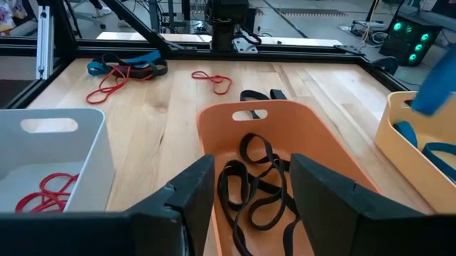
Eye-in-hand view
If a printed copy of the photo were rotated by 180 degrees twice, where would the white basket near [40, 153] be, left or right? left
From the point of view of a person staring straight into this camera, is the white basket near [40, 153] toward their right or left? right
